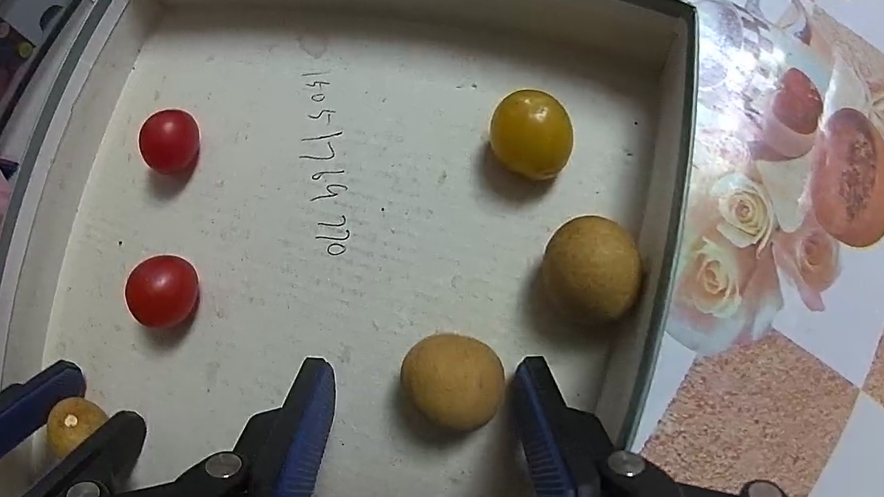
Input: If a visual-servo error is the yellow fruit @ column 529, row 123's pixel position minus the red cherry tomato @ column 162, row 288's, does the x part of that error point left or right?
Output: right
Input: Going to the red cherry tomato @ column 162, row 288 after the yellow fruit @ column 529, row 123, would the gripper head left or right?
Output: left
